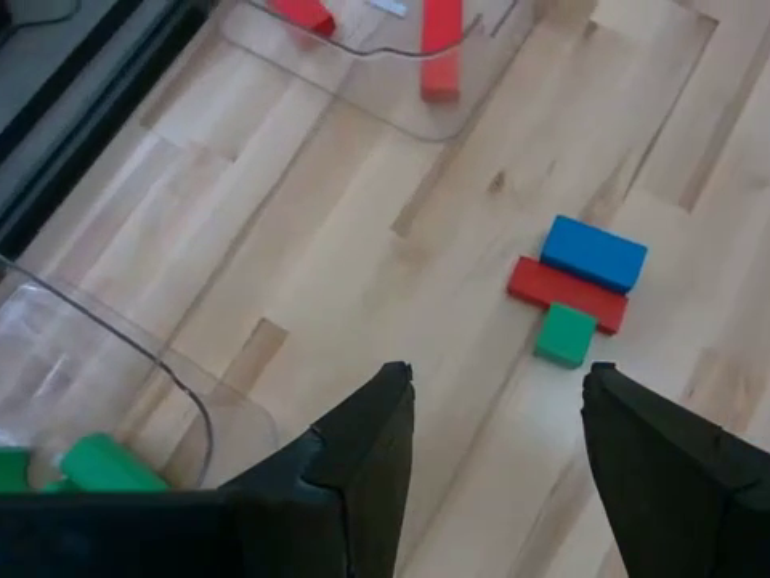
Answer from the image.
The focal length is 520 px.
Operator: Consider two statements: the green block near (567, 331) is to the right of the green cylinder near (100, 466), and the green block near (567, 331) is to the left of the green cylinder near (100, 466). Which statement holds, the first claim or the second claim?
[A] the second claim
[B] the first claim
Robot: B
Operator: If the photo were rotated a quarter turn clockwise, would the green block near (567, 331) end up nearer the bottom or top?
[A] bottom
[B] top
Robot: A
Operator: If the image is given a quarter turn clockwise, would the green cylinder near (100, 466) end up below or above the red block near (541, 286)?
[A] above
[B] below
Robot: A
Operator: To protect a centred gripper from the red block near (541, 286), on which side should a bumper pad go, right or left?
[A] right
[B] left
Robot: A
